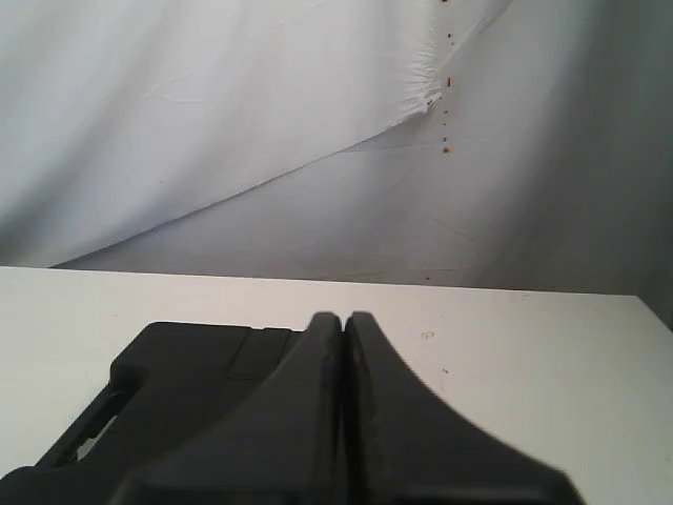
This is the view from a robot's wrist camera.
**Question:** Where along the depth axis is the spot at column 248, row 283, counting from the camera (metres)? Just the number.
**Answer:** 0.702

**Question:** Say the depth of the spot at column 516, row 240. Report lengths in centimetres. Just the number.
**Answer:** 93.1

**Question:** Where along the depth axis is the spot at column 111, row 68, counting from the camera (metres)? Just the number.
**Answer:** 0.847

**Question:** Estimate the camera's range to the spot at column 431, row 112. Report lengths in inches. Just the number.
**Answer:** 33.9

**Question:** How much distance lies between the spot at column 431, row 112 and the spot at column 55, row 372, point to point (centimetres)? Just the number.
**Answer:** 65.0

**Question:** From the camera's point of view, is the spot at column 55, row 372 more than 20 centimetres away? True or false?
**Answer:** true

